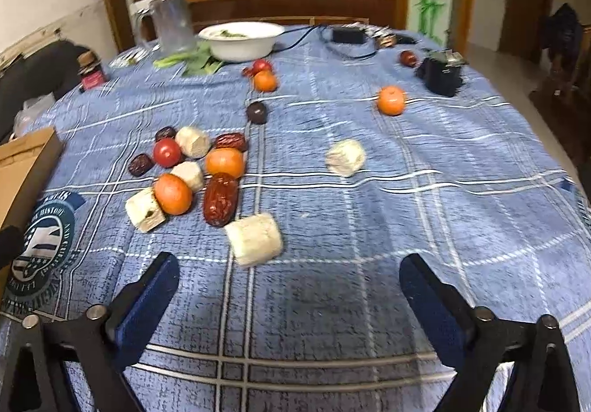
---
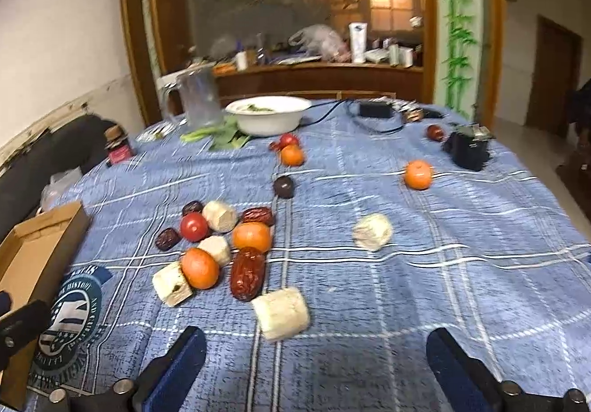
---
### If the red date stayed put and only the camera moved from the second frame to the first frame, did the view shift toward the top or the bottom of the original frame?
the bottom

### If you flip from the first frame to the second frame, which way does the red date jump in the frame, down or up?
down

